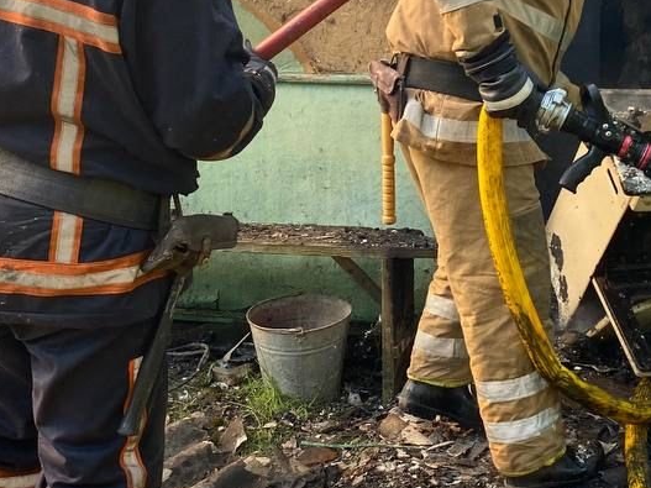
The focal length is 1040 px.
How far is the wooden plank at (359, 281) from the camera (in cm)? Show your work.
Edges: (330, 256), (380, 304)
Actual span ≈ 33.9 cm
Span in pixels = sqrt((380 - 330)^2 + (304 - 256)^2) = 69 px
Depth = focal length * actual span / span in pixels = 1040 * 33.9 / 69 = 511.0 cm
